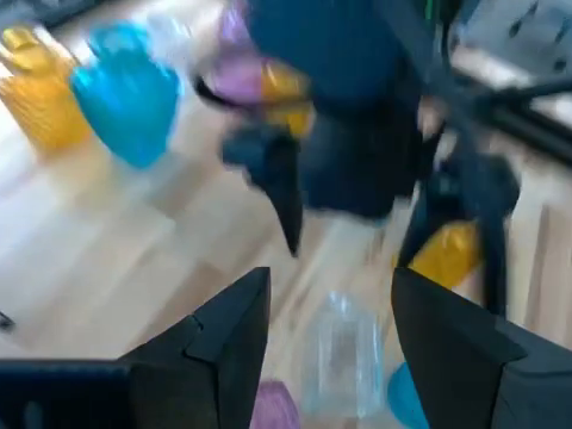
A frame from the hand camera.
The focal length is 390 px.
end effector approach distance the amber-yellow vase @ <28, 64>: 24.2 cm
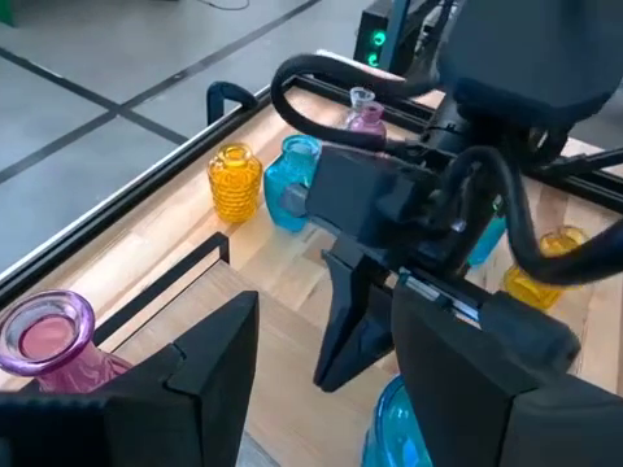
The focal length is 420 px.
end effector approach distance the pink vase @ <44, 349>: 2.9 cm
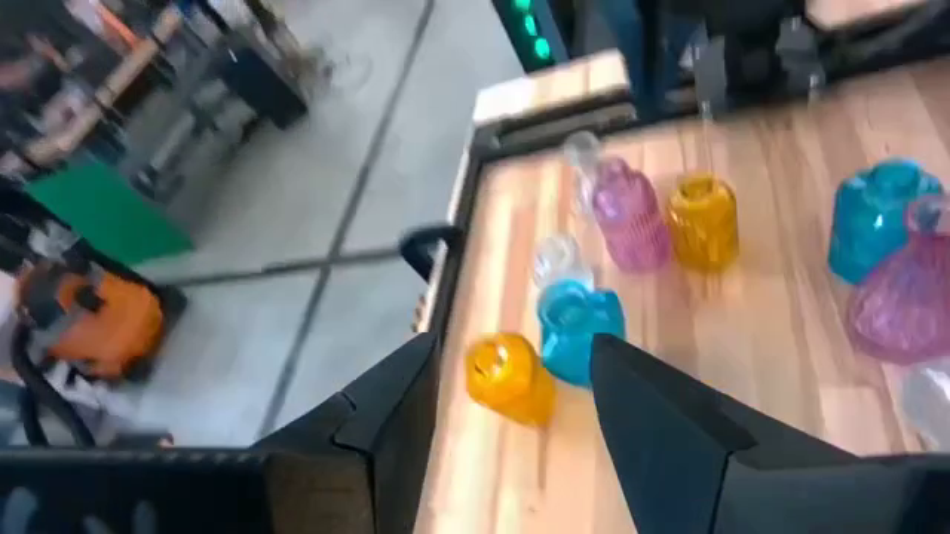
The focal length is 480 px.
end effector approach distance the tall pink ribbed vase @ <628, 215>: 36.2 cm
